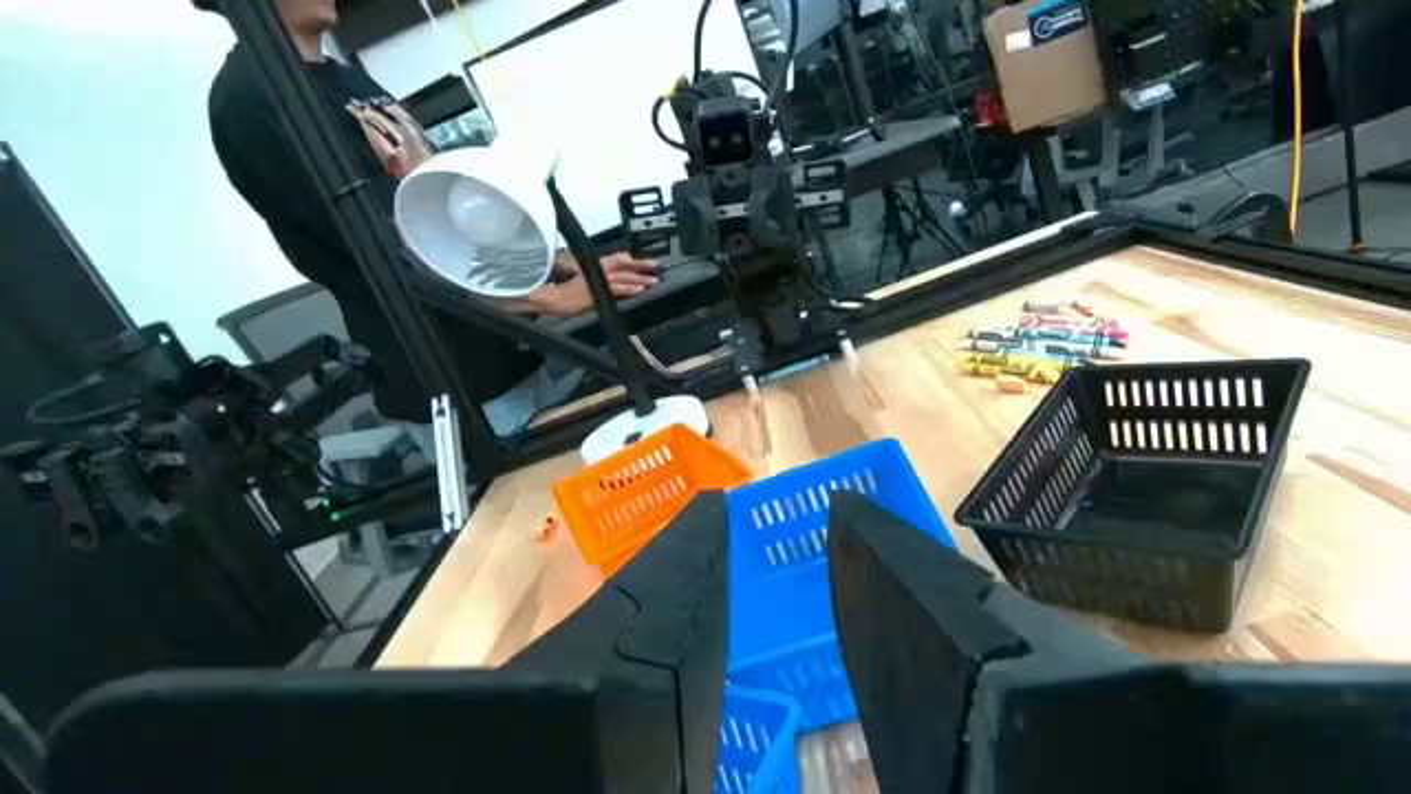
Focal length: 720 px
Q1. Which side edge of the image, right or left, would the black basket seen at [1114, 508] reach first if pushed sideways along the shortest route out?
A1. right

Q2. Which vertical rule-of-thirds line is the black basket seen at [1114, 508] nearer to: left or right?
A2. right

